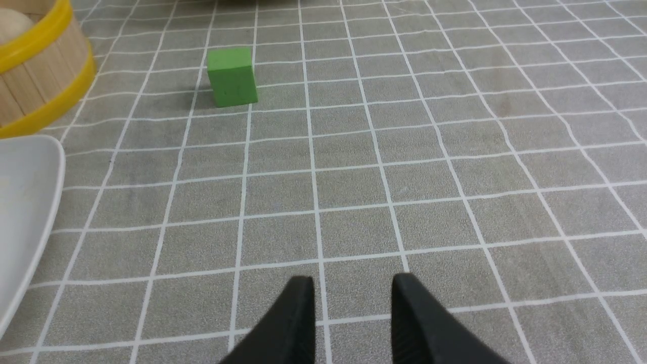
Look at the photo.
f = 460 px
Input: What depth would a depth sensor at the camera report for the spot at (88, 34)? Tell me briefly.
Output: I'd say 17.9 inches.
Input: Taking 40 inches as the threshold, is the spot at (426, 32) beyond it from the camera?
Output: no
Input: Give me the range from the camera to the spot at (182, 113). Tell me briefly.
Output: 13.8 inches, roughly.
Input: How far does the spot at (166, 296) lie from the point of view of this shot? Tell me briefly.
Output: 9.2 inches or so.
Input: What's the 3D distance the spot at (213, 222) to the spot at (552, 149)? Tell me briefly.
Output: About 8.7 inches, straight-line.
